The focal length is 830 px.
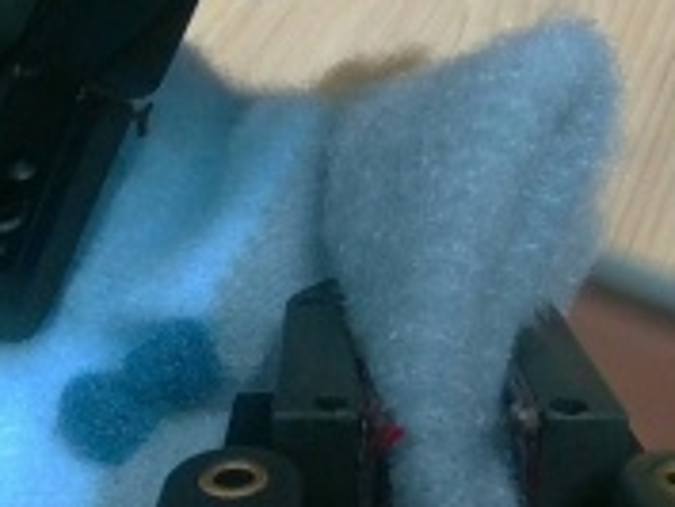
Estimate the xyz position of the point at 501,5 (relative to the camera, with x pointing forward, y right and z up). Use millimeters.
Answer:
(274, 53, 79)

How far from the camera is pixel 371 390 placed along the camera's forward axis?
0.08m

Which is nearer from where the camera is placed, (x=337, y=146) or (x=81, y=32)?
(x=81, y=32)

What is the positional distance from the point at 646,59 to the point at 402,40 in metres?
0.08

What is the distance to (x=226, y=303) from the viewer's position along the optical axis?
9.7 cm

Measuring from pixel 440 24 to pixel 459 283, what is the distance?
0.674 ft

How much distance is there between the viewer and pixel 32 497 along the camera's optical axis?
0.274 ft

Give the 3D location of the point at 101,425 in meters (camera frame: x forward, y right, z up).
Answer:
(0.089, -0.026, -0.019)

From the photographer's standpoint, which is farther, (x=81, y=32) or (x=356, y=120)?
(x=356, y=120)

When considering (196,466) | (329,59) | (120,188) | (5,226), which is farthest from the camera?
(329,59)

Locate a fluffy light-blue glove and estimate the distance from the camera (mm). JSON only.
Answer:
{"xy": [101, 383], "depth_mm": 91}

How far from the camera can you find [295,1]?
29.0 cm

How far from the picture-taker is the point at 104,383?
91 mm

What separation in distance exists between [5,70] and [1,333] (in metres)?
0.03

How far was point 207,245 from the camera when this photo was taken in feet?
0.33

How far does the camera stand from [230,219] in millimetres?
100

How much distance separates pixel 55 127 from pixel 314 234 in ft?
0.10

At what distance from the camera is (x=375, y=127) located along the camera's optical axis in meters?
0.10
